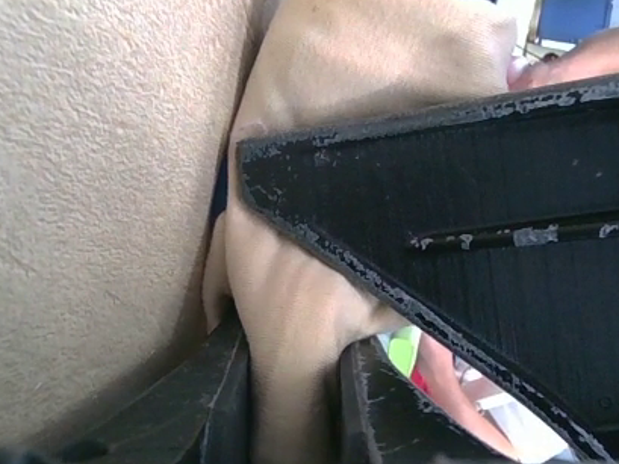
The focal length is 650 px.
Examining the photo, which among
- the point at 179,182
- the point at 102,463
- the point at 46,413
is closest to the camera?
the point at 102,463

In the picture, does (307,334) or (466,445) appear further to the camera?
(307,334)

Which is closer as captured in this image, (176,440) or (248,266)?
(176,440)

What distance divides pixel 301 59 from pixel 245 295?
4.3 centimetres

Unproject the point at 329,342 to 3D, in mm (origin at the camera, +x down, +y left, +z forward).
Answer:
(19, -4, 115)

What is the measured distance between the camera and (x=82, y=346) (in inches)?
3.65

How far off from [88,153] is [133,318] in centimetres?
3.4

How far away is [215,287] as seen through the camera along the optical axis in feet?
0.436

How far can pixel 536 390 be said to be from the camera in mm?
110

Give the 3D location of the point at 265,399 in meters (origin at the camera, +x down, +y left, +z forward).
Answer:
(0.030, 0.008, 0.117)

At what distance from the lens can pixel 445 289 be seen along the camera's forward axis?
0.111 m

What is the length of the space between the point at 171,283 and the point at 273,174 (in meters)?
0.027

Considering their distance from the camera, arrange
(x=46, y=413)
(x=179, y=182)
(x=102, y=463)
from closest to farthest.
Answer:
(x=102, y=463)
(x=46, y=413)
(x=179, y=182)

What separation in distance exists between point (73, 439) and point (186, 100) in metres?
0.054

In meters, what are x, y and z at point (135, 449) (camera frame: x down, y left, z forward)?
(0.024, 0.019, 0.074)

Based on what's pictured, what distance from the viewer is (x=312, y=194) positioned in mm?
114

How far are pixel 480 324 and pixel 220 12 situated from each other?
2.70 inches

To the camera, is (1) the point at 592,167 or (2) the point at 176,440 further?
(1) the point at 592,167

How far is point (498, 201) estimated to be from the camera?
107 mm

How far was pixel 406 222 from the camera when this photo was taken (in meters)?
0.111

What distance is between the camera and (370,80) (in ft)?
0.370

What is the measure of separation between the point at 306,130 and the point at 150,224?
30 mm

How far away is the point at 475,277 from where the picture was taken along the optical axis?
0.109 metres
